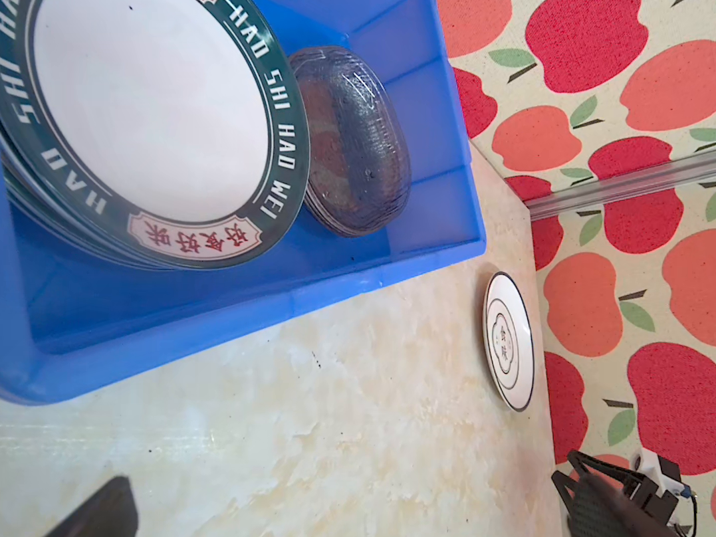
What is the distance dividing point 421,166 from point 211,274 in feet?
0.734

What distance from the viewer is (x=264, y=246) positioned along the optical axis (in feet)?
0.858

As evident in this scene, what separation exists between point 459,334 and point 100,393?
0.412m

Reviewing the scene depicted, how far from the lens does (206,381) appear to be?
0.269 metres

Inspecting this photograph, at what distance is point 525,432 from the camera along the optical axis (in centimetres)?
67.4

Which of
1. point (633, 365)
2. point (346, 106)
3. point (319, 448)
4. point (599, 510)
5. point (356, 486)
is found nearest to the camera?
point (599, 510)

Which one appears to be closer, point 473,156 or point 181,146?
point 181,146

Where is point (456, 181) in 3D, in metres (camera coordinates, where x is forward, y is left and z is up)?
(0.397, -0.088, 0.074)

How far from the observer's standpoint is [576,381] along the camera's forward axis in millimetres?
831

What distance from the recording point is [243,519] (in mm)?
276

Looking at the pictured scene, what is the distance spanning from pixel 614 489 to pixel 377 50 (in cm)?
40.7

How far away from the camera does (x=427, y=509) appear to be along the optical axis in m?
0.437

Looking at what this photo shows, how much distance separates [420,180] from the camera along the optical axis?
0.415 meters

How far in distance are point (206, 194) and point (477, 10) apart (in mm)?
444

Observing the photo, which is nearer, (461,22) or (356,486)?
(356,486)

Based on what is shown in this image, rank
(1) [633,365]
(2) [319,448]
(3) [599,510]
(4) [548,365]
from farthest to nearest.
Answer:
1. (4) [548,365]
2. (1) [633,365]
3. (2) [319,448]
4. (3) [599,510]

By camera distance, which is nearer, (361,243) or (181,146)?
(181,146)

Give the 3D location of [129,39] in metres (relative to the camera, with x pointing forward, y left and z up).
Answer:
(0.231, 0.122, 0.115)

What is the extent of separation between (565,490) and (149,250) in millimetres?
543

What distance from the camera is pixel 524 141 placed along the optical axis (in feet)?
2.503

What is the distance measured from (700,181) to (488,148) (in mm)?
379

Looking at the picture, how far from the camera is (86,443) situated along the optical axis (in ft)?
0.702

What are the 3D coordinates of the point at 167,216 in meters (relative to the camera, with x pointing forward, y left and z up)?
(0.227, 0.098, 0.026)
